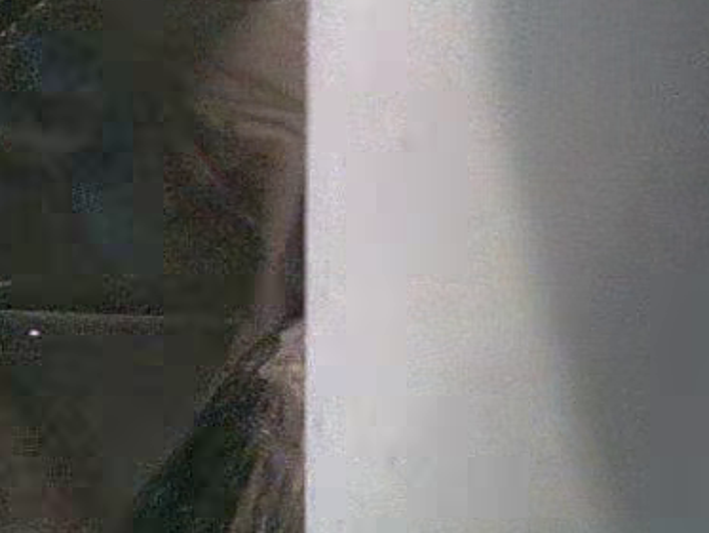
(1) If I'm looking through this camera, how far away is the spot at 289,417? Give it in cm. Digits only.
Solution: 7.0
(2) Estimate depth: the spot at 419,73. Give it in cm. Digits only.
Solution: 4.9
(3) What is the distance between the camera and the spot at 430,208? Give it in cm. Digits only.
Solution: 5.1
